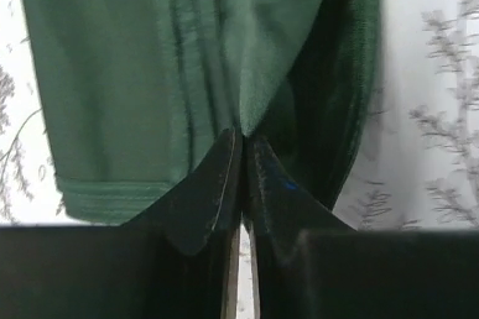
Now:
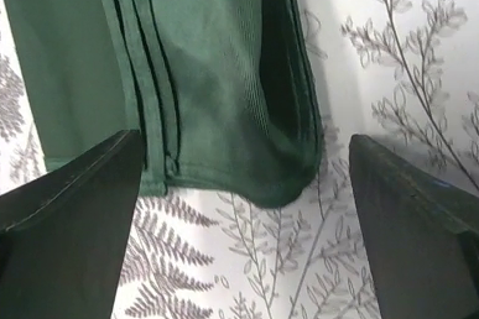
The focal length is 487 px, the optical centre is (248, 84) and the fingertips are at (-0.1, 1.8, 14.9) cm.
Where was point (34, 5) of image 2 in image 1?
[63, 19]
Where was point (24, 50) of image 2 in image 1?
[44, 64]
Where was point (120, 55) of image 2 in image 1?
[174, 91]
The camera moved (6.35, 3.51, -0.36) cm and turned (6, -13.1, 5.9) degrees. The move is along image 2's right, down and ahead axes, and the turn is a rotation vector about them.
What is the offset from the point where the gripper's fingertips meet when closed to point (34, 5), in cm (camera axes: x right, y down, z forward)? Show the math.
Match in image 1: (63, 19)
Lens distortion: small
Without the rotation = (63, 19) rotated by (-6, 13.1, -5.9) degrees = (180, 85)
Shift in x = 180 - 34 = 146 px
Pixels from centre = 180 - 248 = -68 px
Depth = (focal length * move right - pixels from centre * move ahead) / shift = (487 * 6.35 - (-68) * (-0.36)) / 146 = (3092.45 - 24.48) / 146 = 3067.97 / 146 = 21.0 cm
Right of the camera = (x - centre x) * depth / focal length = (34 - 248) * 21.0 / 487 = -9.2 cm
Down from the camera = (y - centre y) * depth / focal length = (5 - 84) * 21.0 / 487 = -3.4 cm
From the fingertips = (right, down, depth) - fingertips = (-9.2, -3.4, 21.0) - (-0.1, 1.8, 14.9) = (-9.1, -5.2, 6.1) cm
Would the fingertips close on that exact spot? no
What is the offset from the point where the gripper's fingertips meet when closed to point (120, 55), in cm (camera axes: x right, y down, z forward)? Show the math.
Match in image 1: (174, 91)
Lens distortion: small
Without the rotation = (174, 91) rotated by (-6, 13.1, -5.9) degrees = (290, 144)
Shift in x = 290 - 120 = 170 px
Pixels from centre = 290 - 248 = 42 px
Depth = (focal length * move right - pixels from centre * move ahead) / shift = (487 * 6.35 - 42 * (-0.36)) / 170 = (3092.45 - (-15.12)) / 170 = 3107.57 / 170 = 18.3 cm
Right of the camera = (x - centre x) * depth / focal length = (120 - 248) * 18.3 / 487 = -4.8 cm
Down from the camera = (y - centre y) * depth / focal length = (55 - 84) * 18.3 / 487 = -1.1 cm
From the fingertips = (right, down, depth) - fingertips = (-4.8, -1.1, 18.3) - (-0.1, 1.8, 14.9) = (-4.7, -2.9, 3.4) cm
Would the fingertips close on that exact spot? no
